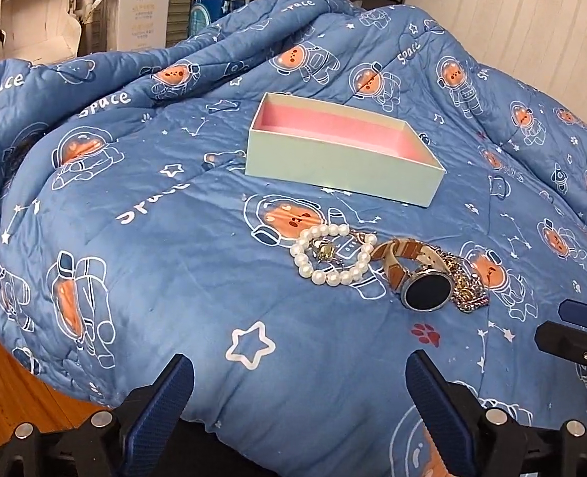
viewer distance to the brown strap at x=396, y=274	0.211 meters
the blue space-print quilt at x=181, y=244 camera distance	0.202 meters
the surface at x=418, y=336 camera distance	0.179 meters
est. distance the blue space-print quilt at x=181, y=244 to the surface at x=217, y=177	0.098 meters
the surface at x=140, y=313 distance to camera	0.163 meters
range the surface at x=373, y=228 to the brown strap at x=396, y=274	0.063 meters
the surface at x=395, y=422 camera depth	0.136 meters
